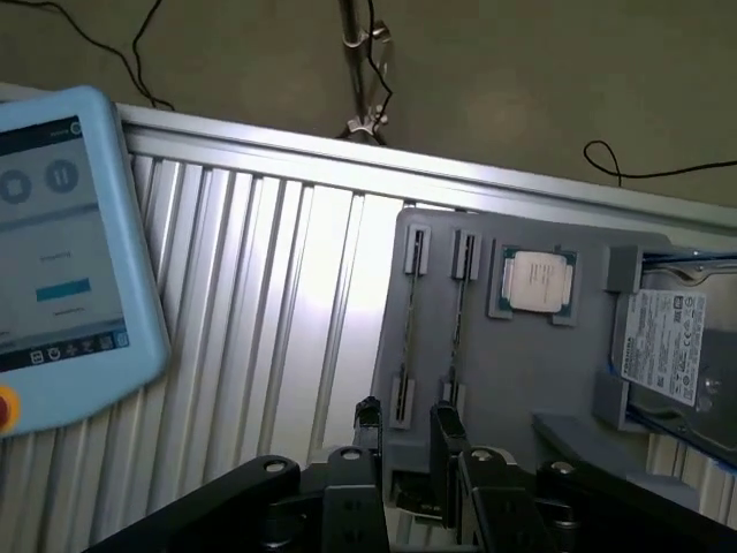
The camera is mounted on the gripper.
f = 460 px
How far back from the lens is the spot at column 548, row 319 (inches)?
13in.
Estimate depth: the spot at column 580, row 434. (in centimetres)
29cm.
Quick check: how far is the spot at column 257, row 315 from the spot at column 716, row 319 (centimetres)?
29cm.
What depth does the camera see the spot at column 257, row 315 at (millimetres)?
348mm.
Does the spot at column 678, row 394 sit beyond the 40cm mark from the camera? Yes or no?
No.
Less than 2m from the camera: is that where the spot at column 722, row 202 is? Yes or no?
Yes.
